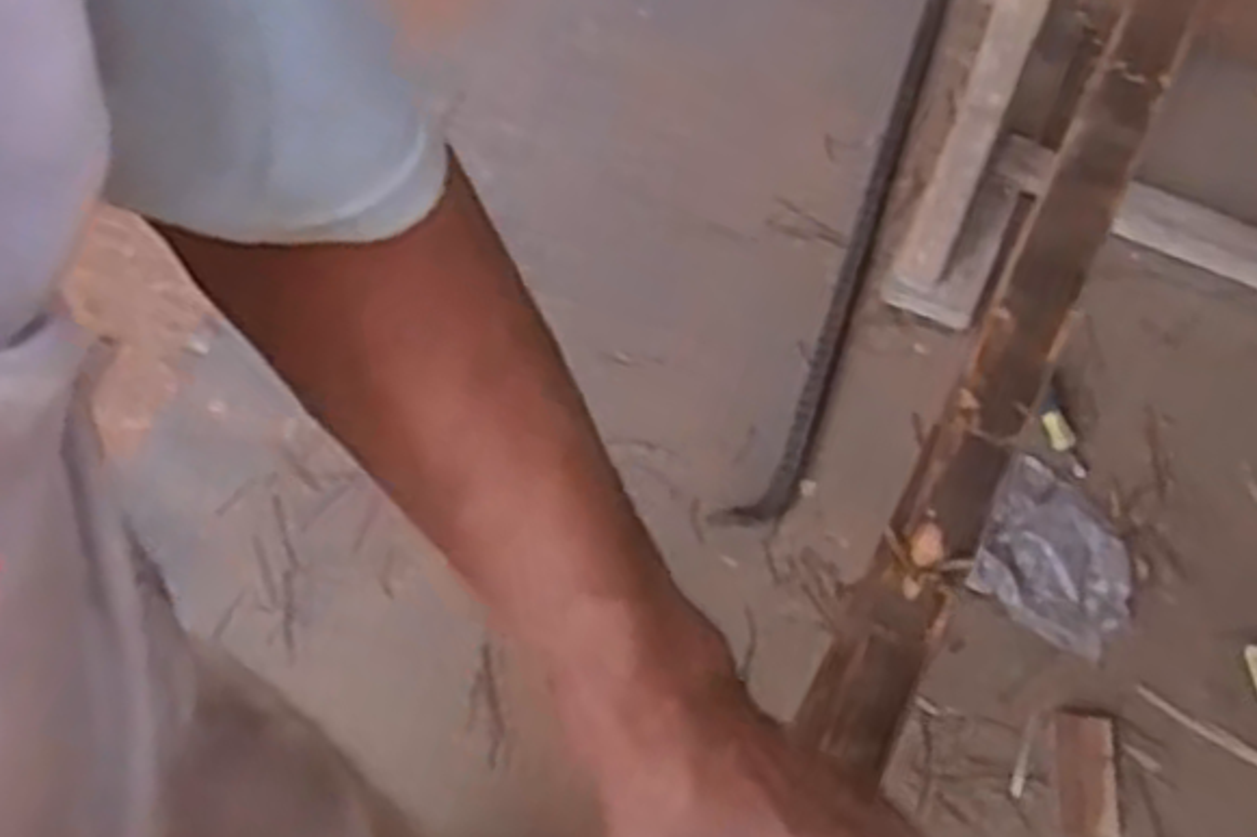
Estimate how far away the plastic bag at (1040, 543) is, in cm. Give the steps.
Opposite edges: (987, 518), (1133, 599)
Physical size ≈ 17.0 cm
Apparent size = sqrt((1133 - 987)^2 + (599 - 518)^2) = 167 px
Focal length ≈ 1440 px
Depth = focal length * physical size / apparent size = 1440 * 17.0 / 167 = 146.6 cm
